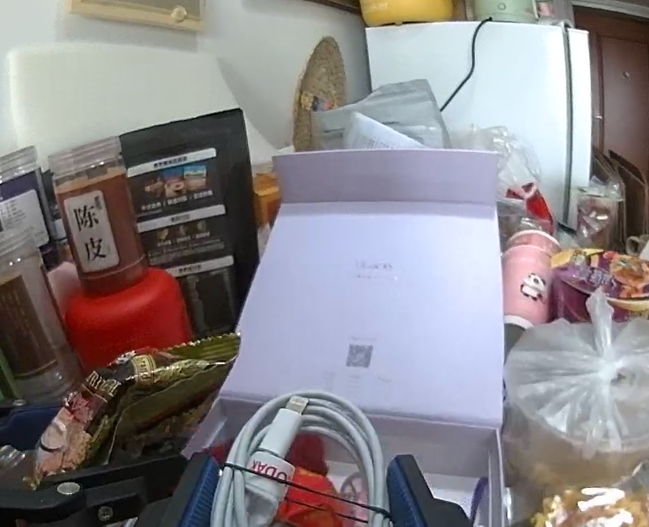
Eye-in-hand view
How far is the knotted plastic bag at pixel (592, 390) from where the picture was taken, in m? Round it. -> 0.23 m
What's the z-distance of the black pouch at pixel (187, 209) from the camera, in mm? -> 383 mm
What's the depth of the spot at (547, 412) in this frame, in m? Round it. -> 0.23 m
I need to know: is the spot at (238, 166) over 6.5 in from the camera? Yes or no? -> yes
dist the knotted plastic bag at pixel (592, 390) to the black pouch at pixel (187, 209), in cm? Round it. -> 36 cm
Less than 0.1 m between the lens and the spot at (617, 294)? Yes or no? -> no
